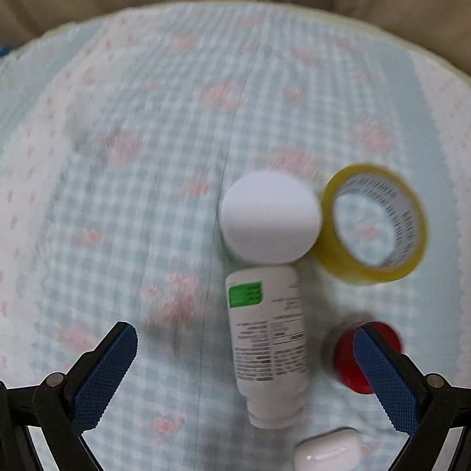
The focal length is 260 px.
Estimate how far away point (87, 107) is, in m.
0.239
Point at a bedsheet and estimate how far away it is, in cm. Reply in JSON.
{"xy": [146, 172], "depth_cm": 22.1}
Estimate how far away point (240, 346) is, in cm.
15.7
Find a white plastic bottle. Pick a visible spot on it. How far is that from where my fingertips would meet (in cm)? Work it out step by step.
Where the fingertips would meet: at (245, 323), depth ≈ 13.1 cm
White plastic bottle: at (269, 340), depth ≈ 15.0 cm
Ahead = object depth - fingertip depth = 15.0 - 13.1 = 1.9 cm
Right of the fingertips ≈ 1.5 cm
Down from the fingertips ≈ 1.6 cm
Straight-line distance = sqrt(ahead^2 + right^2 + down^2) = sqrt(1.9^2 + 1.5^2 + 1.6^2) = 2.9 cm
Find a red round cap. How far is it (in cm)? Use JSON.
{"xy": [347, 361], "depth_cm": 15.6}
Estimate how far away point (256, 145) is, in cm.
23.0
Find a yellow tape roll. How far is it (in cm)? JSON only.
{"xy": [374, 225], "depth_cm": 21.7}
